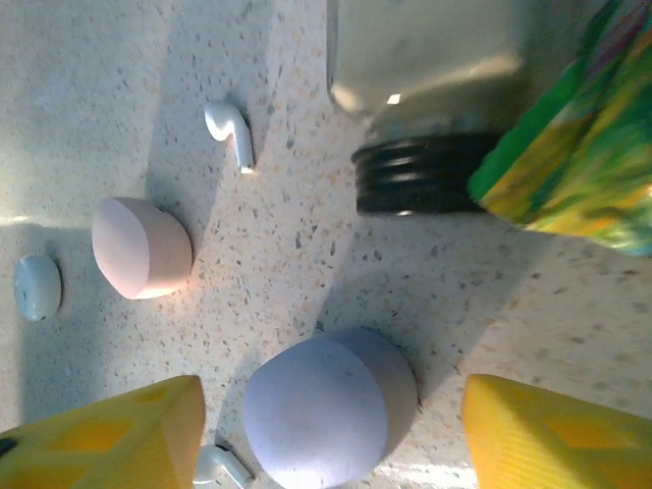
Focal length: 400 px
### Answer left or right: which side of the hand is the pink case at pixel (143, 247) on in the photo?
left

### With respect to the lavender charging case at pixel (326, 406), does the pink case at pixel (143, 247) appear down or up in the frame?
up

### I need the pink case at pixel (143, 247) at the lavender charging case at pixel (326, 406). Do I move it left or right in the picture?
right

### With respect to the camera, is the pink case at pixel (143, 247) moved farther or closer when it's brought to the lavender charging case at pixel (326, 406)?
closer

